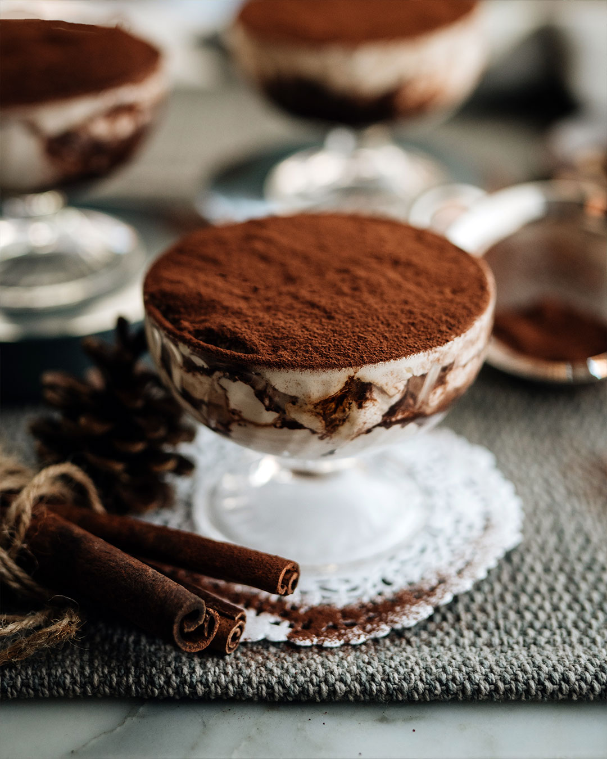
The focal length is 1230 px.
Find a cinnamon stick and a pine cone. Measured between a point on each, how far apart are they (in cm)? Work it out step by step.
Cinnamon stick: at (188, 551), depth ≈ 34.8 cm
Pine cone: at (115, 425), depth ≈ 38.1 cm
Difference in the image plane ≈ 4.3 cm
Depth difference = 38.1 - 34.8 = 3.3 cm
Distance = √(difference in the image plane² + depth difference²) = √(4.3² + 3.3²) = 5.4 cm
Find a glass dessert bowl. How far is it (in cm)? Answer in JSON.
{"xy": [317, 372], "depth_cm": 31.9}
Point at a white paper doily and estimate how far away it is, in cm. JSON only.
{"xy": [396, 574], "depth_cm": 36.7}
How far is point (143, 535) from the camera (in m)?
0.35
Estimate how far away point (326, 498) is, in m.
0.39
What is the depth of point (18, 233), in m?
0.49
